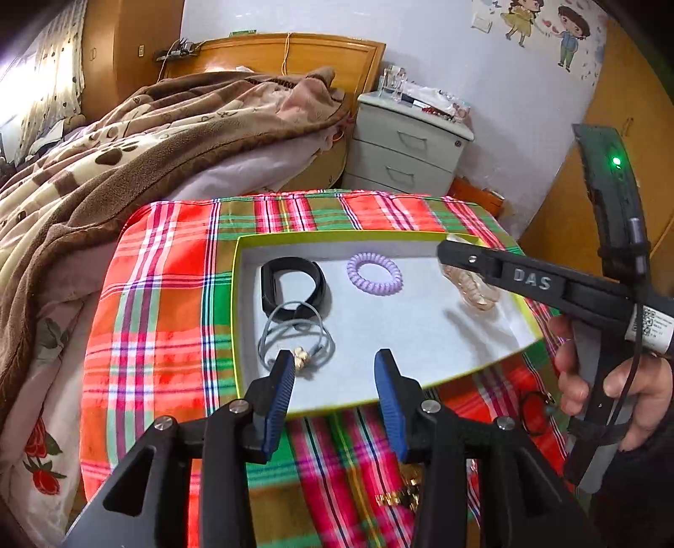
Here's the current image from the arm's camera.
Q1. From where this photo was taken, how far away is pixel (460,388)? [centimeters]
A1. Roughly 18.9 centimeters.

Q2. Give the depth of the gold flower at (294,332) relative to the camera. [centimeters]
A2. Somewhere near 19.7 centimeters.

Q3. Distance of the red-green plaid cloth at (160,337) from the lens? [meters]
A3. Estimated at 0.170 meters.

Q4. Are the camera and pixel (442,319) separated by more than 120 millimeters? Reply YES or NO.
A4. YES

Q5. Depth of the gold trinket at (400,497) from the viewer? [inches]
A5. It's about 4.9 inches away.

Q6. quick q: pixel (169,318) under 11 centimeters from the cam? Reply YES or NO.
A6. NO

